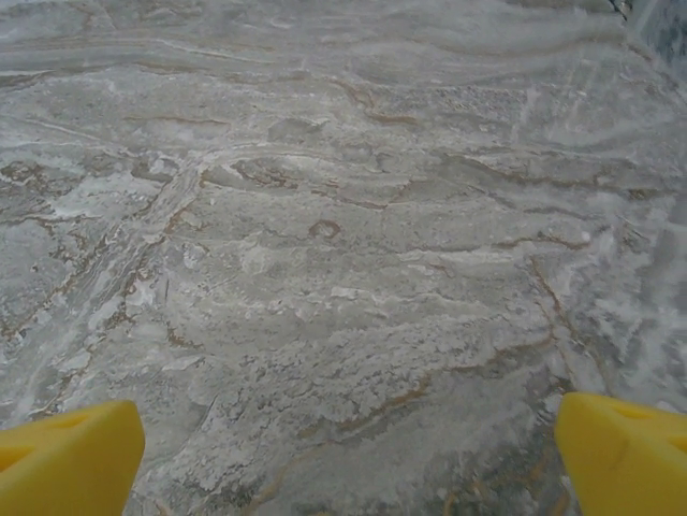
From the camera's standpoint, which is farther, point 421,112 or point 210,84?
point 210,84

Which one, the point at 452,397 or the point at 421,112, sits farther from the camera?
the point at 421,112

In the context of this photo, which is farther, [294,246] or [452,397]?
[294,246]

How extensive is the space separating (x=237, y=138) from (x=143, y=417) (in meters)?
0.16

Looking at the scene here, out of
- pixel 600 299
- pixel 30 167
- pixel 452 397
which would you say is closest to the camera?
pixel 452 397

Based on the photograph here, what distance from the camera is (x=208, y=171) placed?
0.23 metres

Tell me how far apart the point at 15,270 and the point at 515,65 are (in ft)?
1.03

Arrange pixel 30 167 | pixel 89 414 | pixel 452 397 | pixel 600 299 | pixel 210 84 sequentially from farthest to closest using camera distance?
pixel 210 84, pixel 30 167, pixel 600 299, pixel 452 397, pixel 89 414

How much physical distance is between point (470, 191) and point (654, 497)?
0.17 m

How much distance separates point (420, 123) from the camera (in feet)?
0.81

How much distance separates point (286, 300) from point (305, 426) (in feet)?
0.17

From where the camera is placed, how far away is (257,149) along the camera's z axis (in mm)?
238

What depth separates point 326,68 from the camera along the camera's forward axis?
28.4 cm

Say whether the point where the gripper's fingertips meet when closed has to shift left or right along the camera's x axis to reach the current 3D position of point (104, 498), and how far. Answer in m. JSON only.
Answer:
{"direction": "left", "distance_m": 0.048}

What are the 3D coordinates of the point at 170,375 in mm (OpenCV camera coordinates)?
(-68, 46, 163)

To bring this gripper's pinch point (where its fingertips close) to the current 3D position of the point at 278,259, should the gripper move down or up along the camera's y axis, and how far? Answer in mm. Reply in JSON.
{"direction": "up", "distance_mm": 35}

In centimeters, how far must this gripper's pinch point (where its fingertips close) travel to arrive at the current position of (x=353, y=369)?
7.1

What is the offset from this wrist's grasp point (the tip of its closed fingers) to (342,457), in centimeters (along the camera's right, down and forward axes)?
(-0.2, 3.4, 5.2)

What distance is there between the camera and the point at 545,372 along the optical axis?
161 mm

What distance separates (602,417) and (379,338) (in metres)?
0.10

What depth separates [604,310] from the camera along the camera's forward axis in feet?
0.58

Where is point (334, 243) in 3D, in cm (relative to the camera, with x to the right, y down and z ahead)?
(-0.5, -0.7, 19.9)

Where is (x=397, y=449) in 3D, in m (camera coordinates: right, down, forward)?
(0.019, 0.067, 0.147)

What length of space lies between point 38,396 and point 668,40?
19.52 inches

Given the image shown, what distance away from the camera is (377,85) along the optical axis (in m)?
0.27

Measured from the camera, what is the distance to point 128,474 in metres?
0.09

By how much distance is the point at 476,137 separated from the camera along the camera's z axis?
241mm
